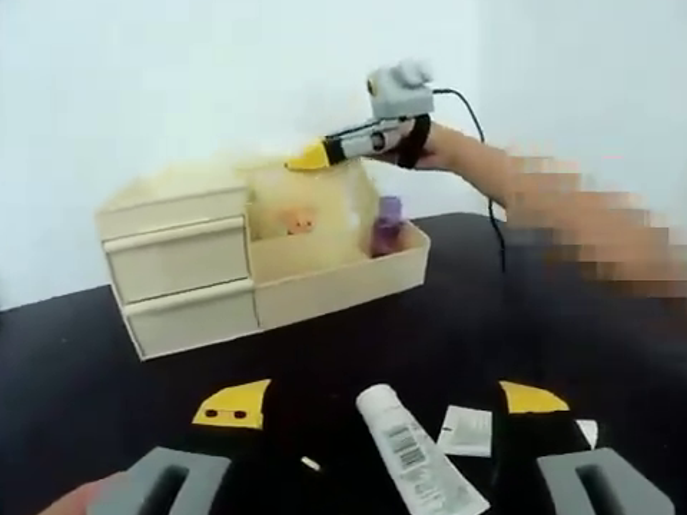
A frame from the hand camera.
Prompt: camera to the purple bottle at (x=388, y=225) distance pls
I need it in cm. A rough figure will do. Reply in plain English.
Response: 35 cm or so.

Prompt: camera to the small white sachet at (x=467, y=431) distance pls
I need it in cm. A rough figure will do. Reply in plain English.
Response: 17 cm or so.

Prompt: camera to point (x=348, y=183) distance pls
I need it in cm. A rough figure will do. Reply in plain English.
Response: 44 cm or so.

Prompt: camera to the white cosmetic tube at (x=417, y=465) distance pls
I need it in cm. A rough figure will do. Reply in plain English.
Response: 15 cm or so.

